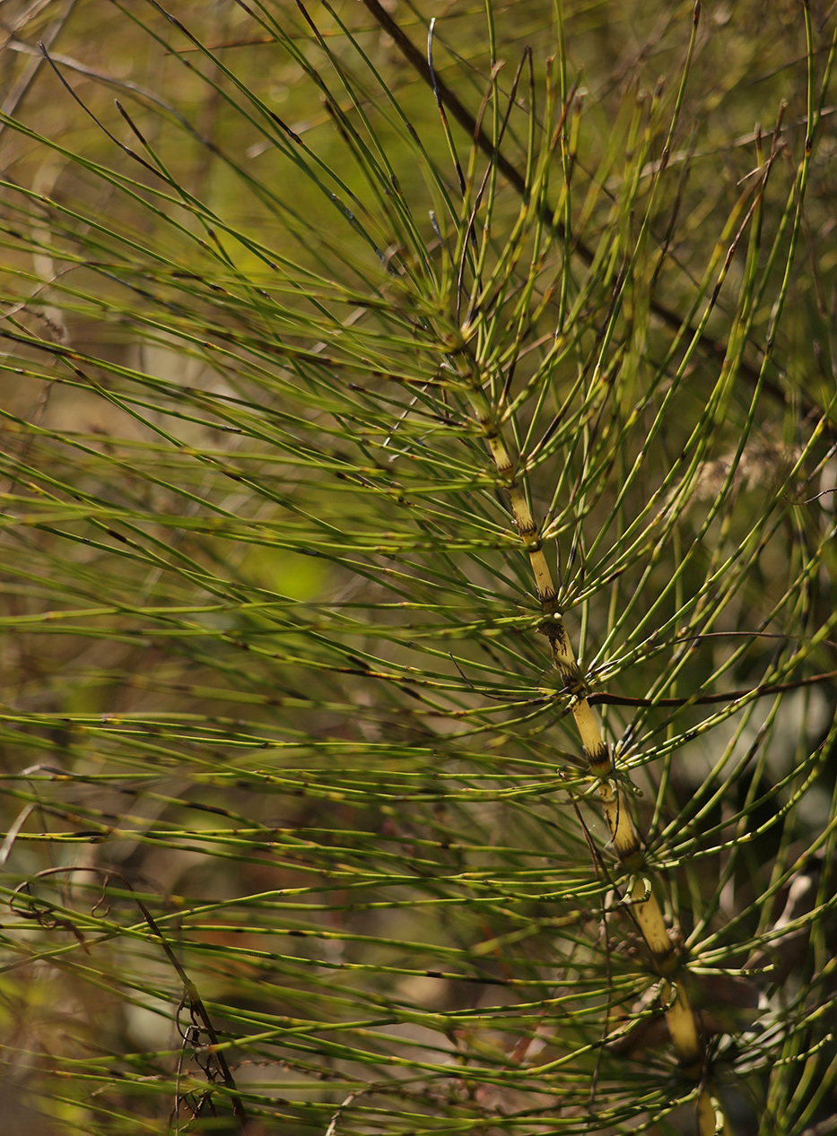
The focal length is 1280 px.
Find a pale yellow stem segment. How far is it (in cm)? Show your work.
Position in the image: (602, 761)
Edge pixels: (476, 386), (721, 1131)
Size in pixels = sqrt((721 - 476)^2 + (1131 - 386)^2) = 784 px
True size: about 22.0 cm
Distance from the camera = focal length * true size / size in pixels = 1280 * 22.0 / 784 = 35.9 cm
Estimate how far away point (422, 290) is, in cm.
33.2
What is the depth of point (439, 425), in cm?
33.7
